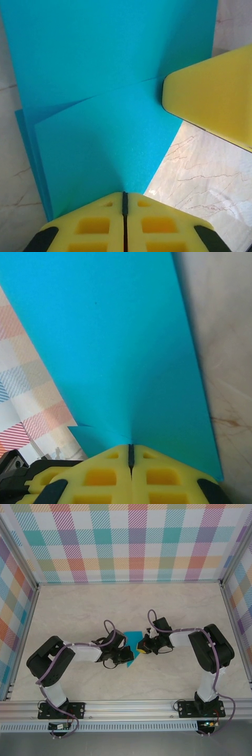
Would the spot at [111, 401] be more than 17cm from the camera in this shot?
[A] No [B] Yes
[A] No
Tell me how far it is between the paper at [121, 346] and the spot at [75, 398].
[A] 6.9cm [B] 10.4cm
[A] 6.9cm
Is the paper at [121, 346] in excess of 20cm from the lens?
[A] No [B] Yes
[A] No
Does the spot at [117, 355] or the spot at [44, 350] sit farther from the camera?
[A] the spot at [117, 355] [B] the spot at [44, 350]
[B] the spot at [44, 350]
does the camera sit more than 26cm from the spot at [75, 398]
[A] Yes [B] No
[B] No
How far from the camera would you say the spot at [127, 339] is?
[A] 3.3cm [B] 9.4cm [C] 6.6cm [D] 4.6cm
[C] 6.6cm
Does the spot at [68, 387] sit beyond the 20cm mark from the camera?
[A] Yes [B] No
[B] No
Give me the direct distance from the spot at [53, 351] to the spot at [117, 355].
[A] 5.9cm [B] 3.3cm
[A] 5.9cm
